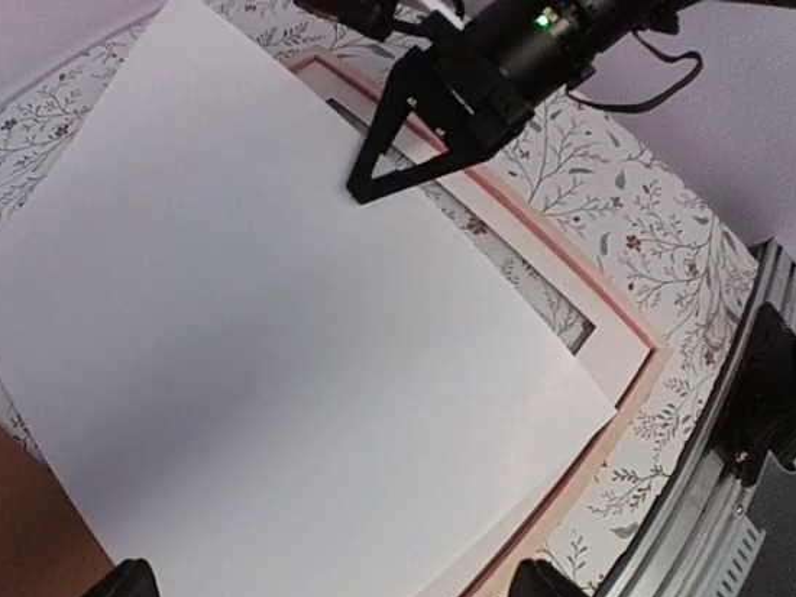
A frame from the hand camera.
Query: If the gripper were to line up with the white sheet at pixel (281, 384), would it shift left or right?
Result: Left, no doubt.
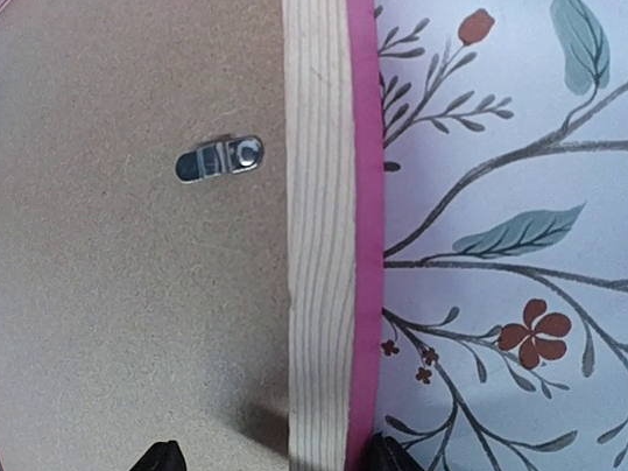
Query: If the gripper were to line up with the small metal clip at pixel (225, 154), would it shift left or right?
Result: Left, no doubt.
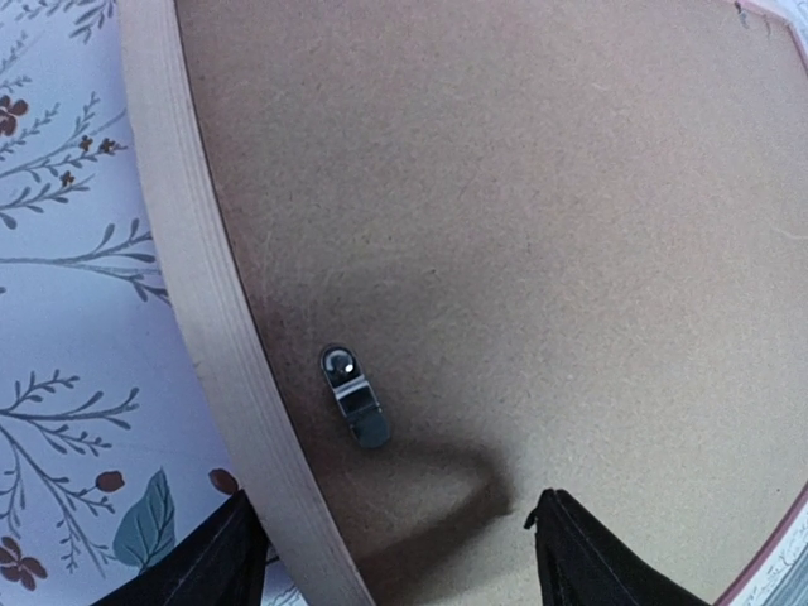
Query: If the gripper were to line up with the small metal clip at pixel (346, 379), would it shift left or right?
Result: Left, no doubt.
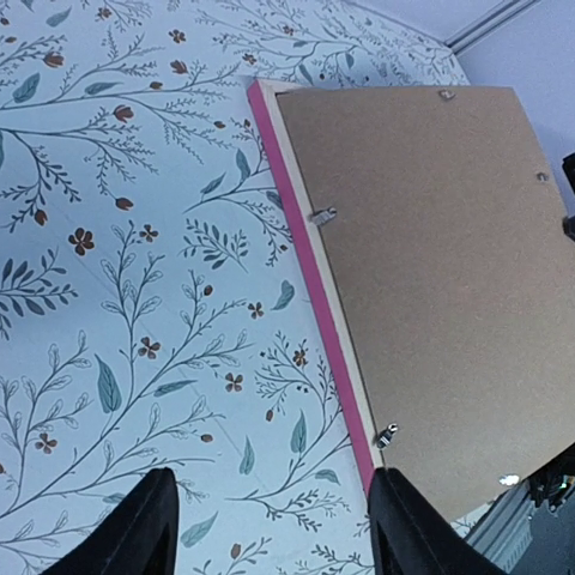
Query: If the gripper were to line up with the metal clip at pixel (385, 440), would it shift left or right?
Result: Right, no doubt.
